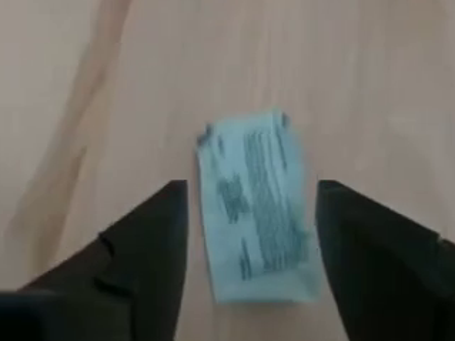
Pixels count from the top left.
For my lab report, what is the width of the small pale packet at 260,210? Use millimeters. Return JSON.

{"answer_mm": 32}

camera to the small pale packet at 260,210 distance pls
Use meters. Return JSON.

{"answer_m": 0.138}

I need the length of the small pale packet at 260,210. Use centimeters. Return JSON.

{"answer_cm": 5.6}

